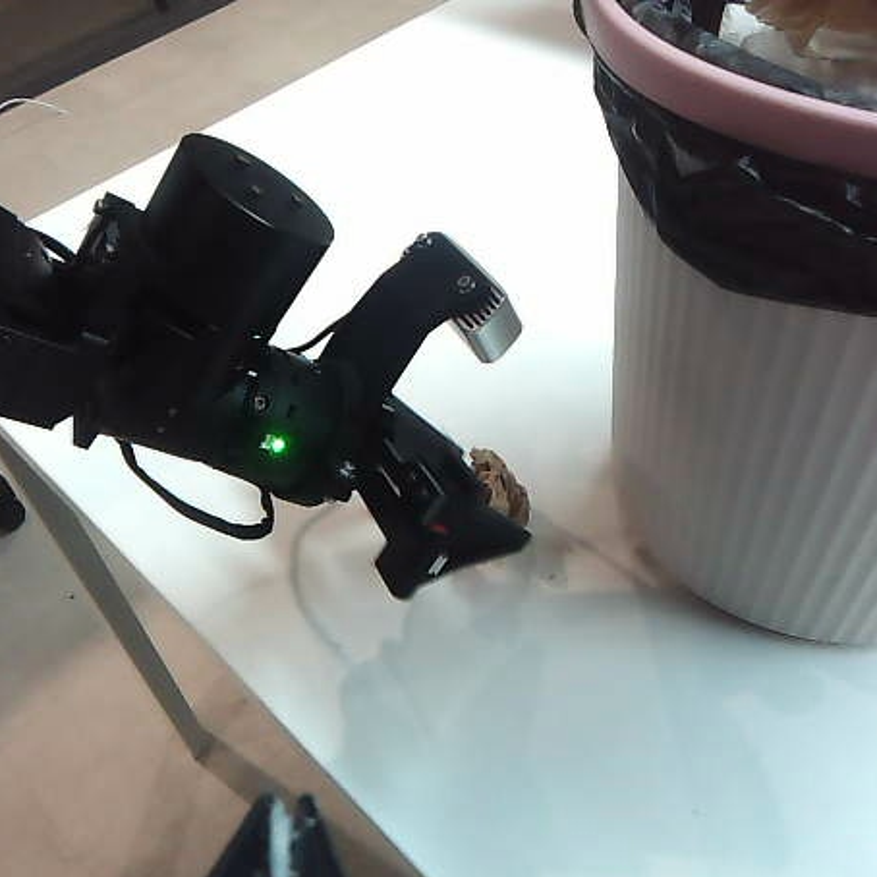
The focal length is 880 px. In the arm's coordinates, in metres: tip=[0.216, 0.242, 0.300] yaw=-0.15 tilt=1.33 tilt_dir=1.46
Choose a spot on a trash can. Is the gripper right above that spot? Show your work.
Trash can: pixel (791, 329)
Going straight down, the gripper lands: below the image
Gap right in the image ≈ 0.123 m
Gap up in the image ≈ 0.180 m
Image right, in the arm's axes = (cos(yaw), sin(yaw)) = (cos(-0.15), sin(-0.15)) = (0.989, -0.149)
Image up, in the arm's axes = (-sin(yaw), cos(yaw)) = (0.149, 0.989)
Move = gap right × image right + gap up × image up = 0.123 × (0.989, -0.149) + 0.180 × (0.149, 0.989) = (0.148, 0.160) m
Goal = tip + move = (0.216, 0.242) + (0.148, 0.160) = (0.364, 0.402) m
Length of the move = √(0.148² + 0.160²) = 0.218 m
Lined up (within 0.02 m)? 0.218 ≥ 0.02, so no
